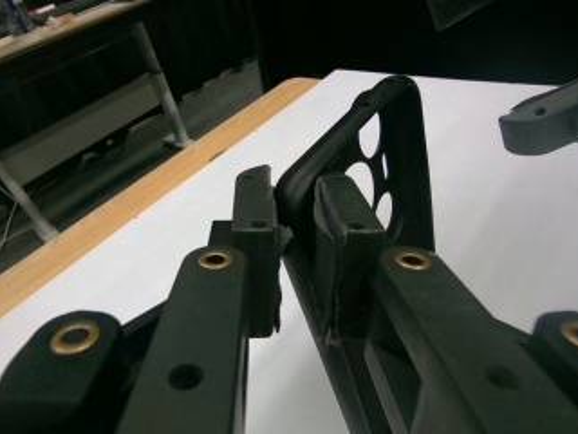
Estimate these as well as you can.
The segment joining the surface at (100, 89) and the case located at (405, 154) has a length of two thousand seventy-four millimetres.
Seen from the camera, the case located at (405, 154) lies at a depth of one hundred forty-one millimetres.
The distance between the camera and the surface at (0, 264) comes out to one thousand four hundred seventy-five millimetres.
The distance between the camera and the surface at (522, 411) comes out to forty-seven millimetres.
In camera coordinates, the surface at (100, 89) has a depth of one thousand eight hundred sixty-eight millimetres.
